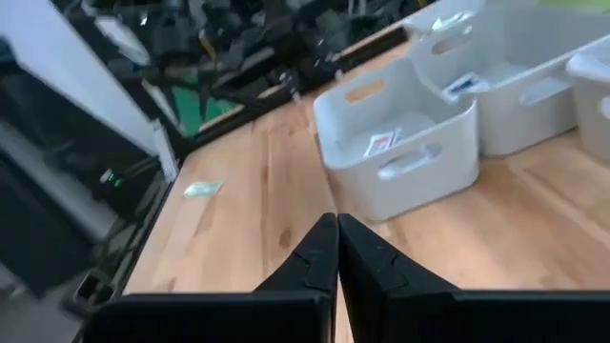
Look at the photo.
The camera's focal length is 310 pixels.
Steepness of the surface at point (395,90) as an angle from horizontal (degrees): 84 degrees
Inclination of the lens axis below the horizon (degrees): 30 degrees
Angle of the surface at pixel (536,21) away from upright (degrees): 4 degrees
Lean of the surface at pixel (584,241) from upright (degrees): 90 degrees
